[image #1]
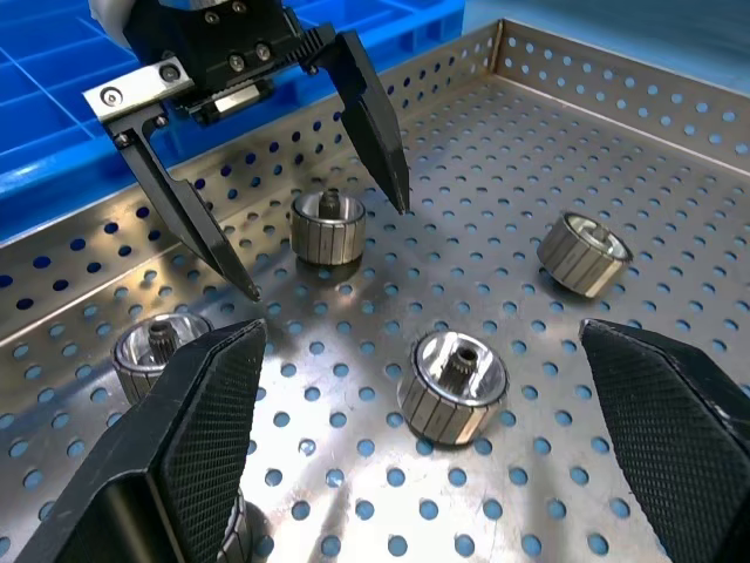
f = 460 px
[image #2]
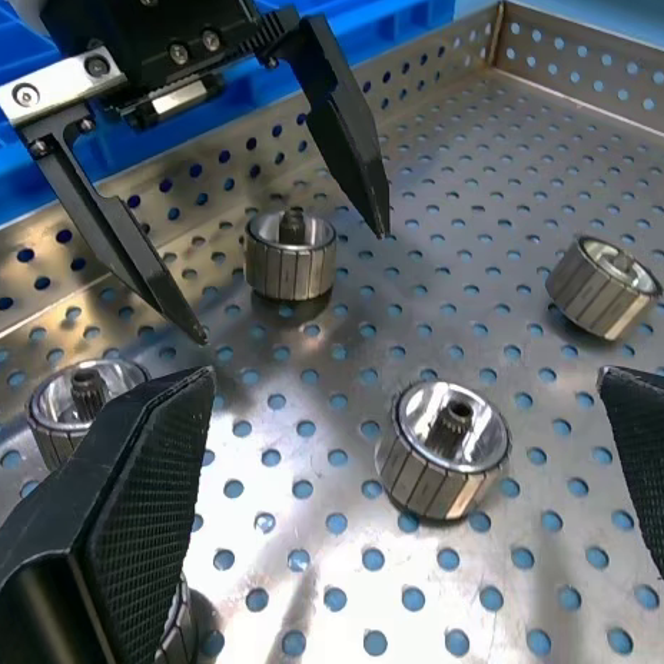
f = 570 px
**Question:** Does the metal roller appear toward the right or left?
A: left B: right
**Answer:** B: right

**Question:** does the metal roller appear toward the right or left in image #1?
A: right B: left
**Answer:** A: right

